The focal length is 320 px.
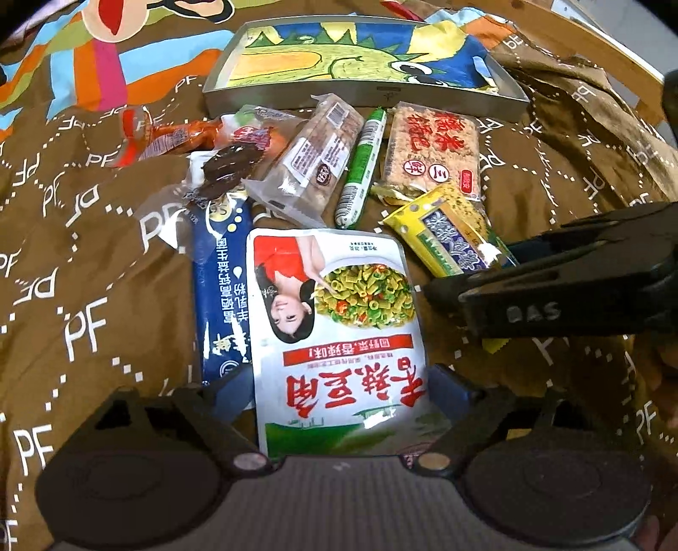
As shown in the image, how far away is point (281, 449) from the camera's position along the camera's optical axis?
0.126 m

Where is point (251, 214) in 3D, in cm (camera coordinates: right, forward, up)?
(-5.4, 17.8, 4.7)

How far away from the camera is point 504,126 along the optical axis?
0.852 ft

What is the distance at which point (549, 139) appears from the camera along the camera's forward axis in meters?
0.273

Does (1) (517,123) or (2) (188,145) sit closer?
(2) (188,145)

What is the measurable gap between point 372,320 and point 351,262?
3.5 centimetres

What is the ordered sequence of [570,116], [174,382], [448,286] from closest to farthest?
1. [174,382]
2. [448,286]
3. [570,116]

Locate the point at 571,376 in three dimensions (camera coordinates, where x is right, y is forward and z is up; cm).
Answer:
(13.0, 13.8, -4.7)

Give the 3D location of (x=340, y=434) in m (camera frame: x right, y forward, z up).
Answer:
(-0.001, 0.130, -0.062)

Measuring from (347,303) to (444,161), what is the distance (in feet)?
0.439

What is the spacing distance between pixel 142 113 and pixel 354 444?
0.295m

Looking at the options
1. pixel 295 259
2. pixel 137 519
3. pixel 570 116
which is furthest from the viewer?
pixel 570 116

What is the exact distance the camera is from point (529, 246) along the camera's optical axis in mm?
166

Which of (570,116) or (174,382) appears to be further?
(570,116)

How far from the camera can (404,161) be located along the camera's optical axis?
0.210m

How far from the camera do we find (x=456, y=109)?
271 mm

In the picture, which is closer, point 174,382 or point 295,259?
point 174,382

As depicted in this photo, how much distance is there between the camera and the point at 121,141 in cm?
22.7

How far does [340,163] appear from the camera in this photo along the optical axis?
0.656 feet

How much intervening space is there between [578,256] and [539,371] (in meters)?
0.078

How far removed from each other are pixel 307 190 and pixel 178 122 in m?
0.193

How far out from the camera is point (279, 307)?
155 millimetres

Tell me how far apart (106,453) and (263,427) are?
0.281 feet
